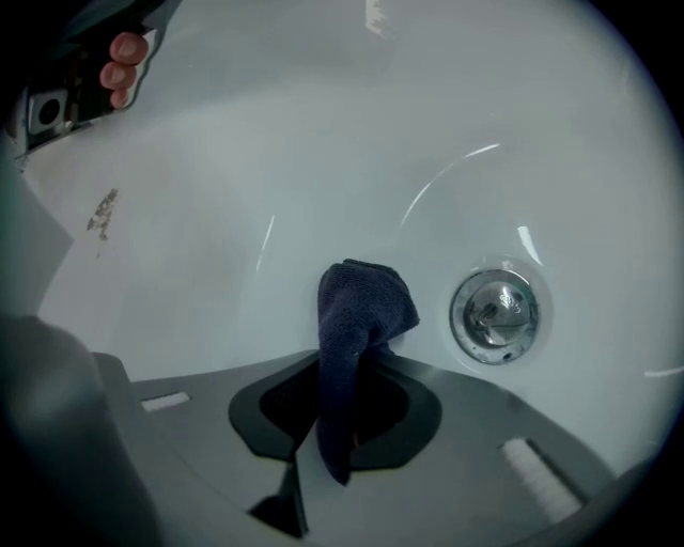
### Say the depth of pixel (331, 345). I need it in m. Leave out the unit.
0.080

### Where along the depth axis is pixel (355, 373), counting from the camera (m)? Leave out the unit.
0.079

### How much distance separates the camera from pixel (378, 326) (m)? Leave out the unit.
0.083

### Give the depth of pixel (342, 380) relative to the camera. I need it in m. Leave out the unit.
0.077

### For this image, is pixel (386, 307) less than 0.04 metres away from the camera?
No.

### Measure pixel (331, 345) to pixel (340, 299), straight line. I need it in m. Leave out the unit.
0.025

